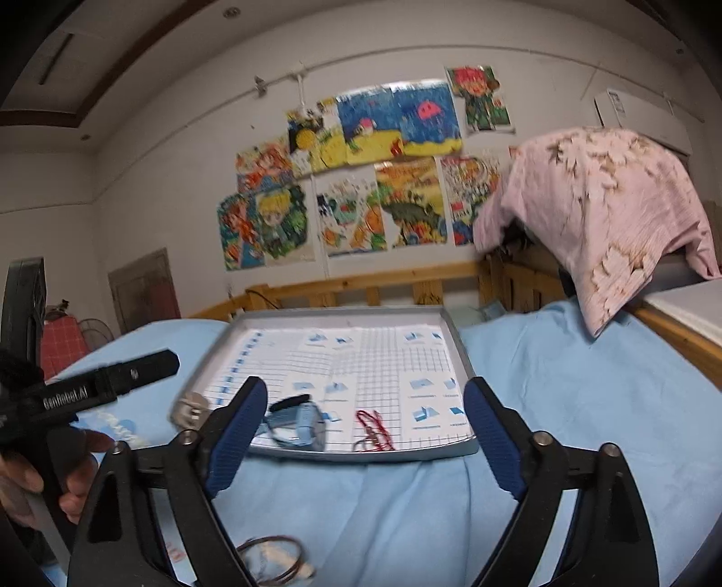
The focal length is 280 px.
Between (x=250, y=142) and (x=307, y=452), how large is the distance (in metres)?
1.375

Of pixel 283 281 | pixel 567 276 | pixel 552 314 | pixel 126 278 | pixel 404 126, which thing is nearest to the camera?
pixel 552 314

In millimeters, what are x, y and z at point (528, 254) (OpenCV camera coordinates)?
(498, -153, 727)

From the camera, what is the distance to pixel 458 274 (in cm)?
105.8

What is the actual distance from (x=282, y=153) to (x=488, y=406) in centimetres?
131.4

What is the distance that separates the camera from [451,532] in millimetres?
139

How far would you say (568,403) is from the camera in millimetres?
202

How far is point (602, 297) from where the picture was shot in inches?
10.22

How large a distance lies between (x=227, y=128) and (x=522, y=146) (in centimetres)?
136.5

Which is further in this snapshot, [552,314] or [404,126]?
[404,126]

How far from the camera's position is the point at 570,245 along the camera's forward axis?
0.348 metres

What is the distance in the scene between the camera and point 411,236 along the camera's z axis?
3.608ft

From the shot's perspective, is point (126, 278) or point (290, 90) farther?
point (126, 278)

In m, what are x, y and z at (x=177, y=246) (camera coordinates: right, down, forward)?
(-1.080, -0.339, 1.323)

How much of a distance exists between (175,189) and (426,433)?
67.51 inches

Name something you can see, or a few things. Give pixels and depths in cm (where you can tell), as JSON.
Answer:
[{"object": "tray", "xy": [456, 330], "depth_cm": 36.6}, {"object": "watch", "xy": [303, 422], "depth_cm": 23.9}, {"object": "red cord", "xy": [375, 429]}]

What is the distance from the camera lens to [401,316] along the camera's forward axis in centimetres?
43.8

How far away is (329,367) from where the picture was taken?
0.363 m
